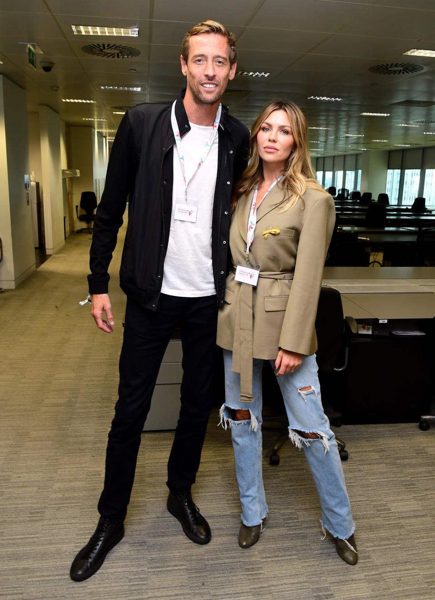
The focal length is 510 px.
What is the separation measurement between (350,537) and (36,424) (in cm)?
187

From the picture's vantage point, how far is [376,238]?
297 inches

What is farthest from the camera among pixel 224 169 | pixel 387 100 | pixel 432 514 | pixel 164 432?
pixel 387 100

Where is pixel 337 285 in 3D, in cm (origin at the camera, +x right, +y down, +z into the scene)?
(86, -10, 366)

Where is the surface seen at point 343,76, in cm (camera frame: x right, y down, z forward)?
(157, -279, 639)

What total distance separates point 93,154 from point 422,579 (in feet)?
43.2

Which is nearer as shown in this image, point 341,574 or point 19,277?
point 341,574

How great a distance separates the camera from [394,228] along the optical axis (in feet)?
29.6

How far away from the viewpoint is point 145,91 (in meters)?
7.92

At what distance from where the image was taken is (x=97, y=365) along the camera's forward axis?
12.8ft

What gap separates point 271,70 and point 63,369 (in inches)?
172

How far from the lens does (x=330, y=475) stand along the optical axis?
5.95 ft

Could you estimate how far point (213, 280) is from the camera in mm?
1790

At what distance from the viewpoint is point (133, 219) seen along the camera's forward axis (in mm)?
1730

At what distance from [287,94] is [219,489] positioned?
6879mm

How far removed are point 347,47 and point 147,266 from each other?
437 cm

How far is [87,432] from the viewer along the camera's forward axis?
113 inches

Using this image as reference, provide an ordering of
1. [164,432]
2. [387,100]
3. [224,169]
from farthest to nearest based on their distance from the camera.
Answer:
[387,100], [164,432], [224,169]

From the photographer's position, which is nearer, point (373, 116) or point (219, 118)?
point (219, 118)

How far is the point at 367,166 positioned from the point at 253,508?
21050 millimetres

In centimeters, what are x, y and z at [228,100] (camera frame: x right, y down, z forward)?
(18, -335, 860)

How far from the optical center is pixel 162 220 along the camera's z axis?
169cm

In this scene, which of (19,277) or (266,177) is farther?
(19,277)
